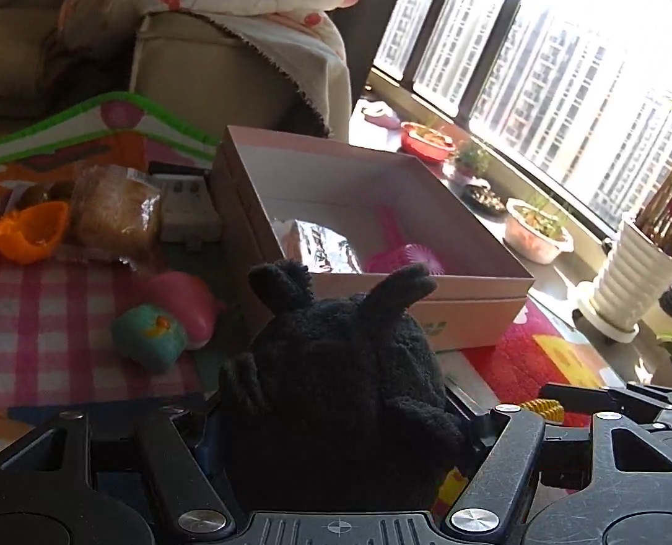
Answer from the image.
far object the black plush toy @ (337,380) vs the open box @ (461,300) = open box
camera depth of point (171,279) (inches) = 9.7
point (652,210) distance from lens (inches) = 54.9
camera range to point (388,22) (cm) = 106.2
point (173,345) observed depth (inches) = 8.9
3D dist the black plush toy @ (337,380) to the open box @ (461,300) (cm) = 20.7
